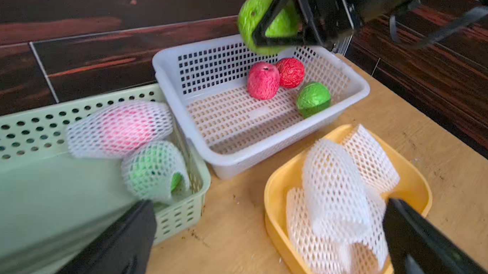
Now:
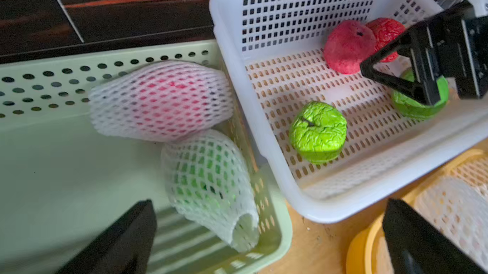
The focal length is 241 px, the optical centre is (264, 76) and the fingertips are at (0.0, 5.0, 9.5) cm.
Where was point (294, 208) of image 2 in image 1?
[208, 161]
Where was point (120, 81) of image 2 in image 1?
[89, 116]
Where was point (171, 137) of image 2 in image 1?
[127, 150]
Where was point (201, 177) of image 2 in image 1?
[150, 169]
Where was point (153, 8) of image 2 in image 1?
[113, 70]
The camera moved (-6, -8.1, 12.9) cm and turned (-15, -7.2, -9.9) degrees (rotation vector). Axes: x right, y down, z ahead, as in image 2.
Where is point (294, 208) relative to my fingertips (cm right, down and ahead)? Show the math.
In image 1: (208, 161)
Lens distortion: small
Corrected for the turn = (208, 161) rotated by (15, 7.2, 9.9) degrees = (234, 86)
Disparity in y = 86 − 208 = -122 px
Pixels from centre = 86 − 76 = 10 px
Depth = (focal length × move down − pixels from centre × move ahead) ÷ disparity = (241 × (-8.1) − 10 × 12.9) ÷ (-122) = (-1952.1 − 129) ÷ (-122) = -2081.1 ÷ (-122) = 17.1 cm
Right of the camera ≈ 2.1 cm
Down from the camera ≈ 8.8 cm
From the fingertips = (right, down, depth) − fingertips = (2.1, 8.8, 17.1) − (0.0, 5.0, 9.5) = (2.1, 3.8, 7.6) cm
Between the fingers? no
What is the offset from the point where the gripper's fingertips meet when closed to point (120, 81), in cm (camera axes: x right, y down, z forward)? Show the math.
In image 1: (89, 116)
Lens distortion: small
Corrected for the turn = (89, 116) rotated by (15, 7.2, 9.9) degrees = (132, 26)
Disparity in y = 26 − 81 = -55 px
Pixels from centre = 26 − 76 = -50 px
Depth = (focal length × move down − pixels from centre × move ahead) ÷ disparity = (241 × (-8.1) − (-50) × 12.9) ÷ (-55) = (-1952.1 − (-645)) ÷ (-55) = -1307.1 ÷ (-55) = 23.8 cm
Right of the camera = (x − centre x) × depth ÷ focal length = (120 − 264) × 23.8 ÷ 241 = -14.2 cm
Down from the camera = (y − centre y) × depth ÷ focal length = (81 − 76) × 23.8 ÷ 241 = 0.5 cm
From the fingertips = (right, down, depth) − fingertips = (-14.2, 0.5, 23.8) − (0.0, 5.0, 9.5) = (-14.2, -4.5, 14.3) cm
Between the fingers? no
